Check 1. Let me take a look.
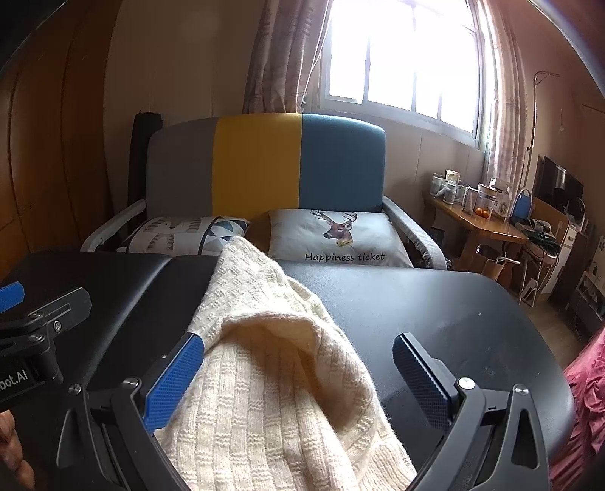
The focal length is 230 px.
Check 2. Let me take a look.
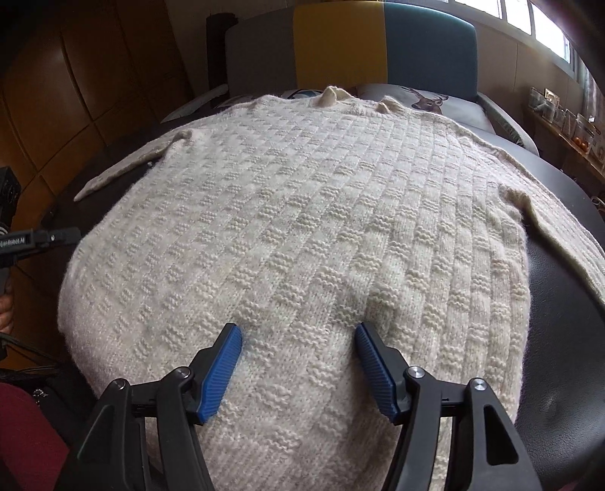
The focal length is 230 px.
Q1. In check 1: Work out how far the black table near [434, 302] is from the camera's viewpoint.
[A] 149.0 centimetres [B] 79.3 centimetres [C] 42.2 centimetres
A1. C

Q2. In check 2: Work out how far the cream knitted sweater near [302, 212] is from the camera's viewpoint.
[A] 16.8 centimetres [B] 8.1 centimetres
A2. A

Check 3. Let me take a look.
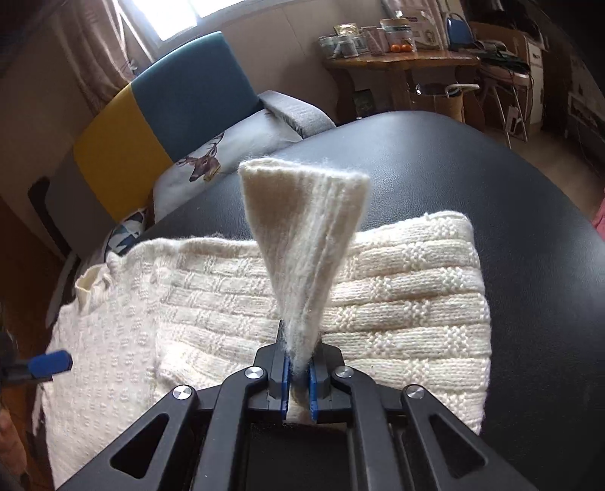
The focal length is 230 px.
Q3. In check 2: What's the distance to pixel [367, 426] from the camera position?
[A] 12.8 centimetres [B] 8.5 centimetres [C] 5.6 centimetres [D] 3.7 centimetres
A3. B

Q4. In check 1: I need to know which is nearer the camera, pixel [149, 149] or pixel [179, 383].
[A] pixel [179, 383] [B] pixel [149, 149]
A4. A

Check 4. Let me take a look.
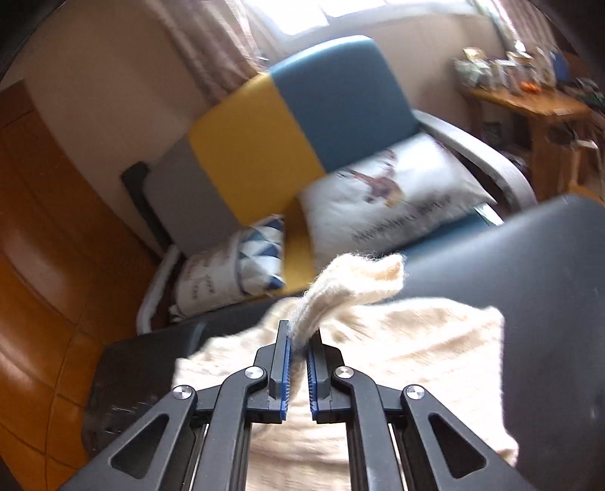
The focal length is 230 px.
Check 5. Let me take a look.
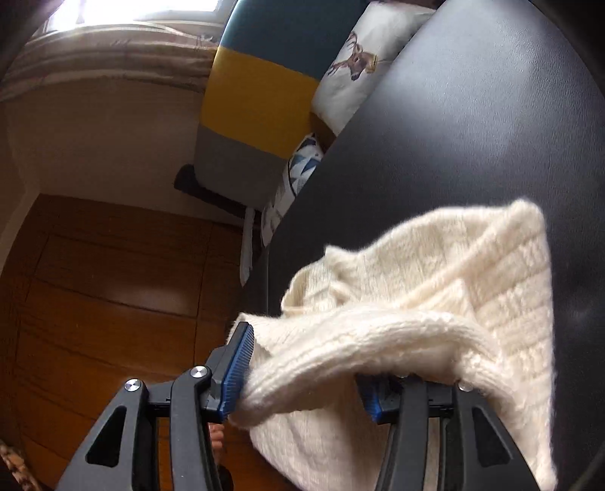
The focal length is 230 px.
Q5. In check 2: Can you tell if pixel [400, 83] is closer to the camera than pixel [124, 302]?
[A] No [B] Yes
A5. A

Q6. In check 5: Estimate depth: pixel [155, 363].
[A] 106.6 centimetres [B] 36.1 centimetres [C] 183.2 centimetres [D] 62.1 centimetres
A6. A

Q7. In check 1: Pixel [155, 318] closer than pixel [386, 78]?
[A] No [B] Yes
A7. B

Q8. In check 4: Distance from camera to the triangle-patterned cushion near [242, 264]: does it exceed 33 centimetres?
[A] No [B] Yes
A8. B

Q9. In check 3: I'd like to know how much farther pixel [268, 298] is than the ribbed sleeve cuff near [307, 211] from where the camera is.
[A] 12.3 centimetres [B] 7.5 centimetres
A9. B

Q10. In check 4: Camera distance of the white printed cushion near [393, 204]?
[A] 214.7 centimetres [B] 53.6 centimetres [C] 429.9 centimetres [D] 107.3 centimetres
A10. B

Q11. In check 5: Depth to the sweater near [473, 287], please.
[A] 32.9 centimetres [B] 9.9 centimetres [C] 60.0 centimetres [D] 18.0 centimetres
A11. B

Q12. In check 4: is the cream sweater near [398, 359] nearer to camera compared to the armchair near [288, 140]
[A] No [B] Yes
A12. B

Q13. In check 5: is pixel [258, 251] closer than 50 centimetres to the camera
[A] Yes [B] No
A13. B

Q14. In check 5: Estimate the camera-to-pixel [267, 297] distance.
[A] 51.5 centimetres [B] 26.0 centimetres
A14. A

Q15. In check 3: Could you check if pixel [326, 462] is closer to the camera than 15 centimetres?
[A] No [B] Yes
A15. B

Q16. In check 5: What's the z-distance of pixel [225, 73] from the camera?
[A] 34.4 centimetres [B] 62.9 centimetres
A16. B

